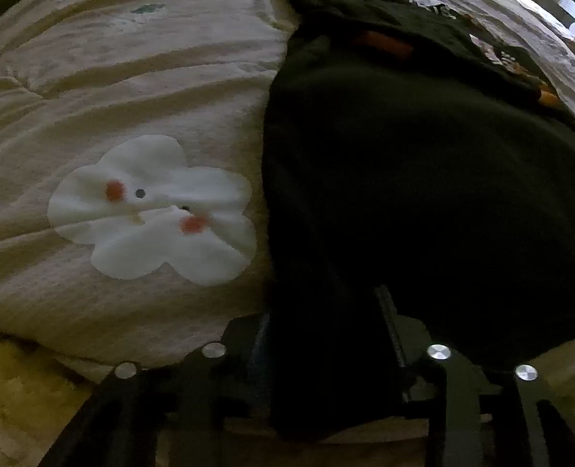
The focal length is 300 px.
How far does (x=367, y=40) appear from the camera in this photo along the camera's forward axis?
0.665ft

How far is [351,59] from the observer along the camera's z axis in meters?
0.185

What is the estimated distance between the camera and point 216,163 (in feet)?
0.459

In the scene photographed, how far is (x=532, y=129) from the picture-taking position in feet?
0.603

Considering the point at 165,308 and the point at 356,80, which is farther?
the point at 356,80

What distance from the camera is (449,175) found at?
144 millimetres

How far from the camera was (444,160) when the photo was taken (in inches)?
5.83

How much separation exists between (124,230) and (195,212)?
0.033m

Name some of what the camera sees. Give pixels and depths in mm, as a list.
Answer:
- bed (106, 98): 146 mm
- black garment (423, 186): 138 mm

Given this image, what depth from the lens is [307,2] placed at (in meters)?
0.231

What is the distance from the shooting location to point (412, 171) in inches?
5.60

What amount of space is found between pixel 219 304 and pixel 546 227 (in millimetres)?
196

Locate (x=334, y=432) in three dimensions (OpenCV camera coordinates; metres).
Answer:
(0.016, 0.080, 0.101)

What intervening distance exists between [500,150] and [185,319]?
21.1 centimetres

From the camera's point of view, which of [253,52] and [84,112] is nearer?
[84,112]

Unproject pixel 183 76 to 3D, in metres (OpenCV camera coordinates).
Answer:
(-0.069, -0.098, 0.165)

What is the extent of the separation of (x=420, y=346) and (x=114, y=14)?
14.69 inches

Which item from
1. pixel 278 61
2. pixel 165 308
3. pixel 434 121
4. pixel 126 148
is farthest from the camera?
pixel 278 61
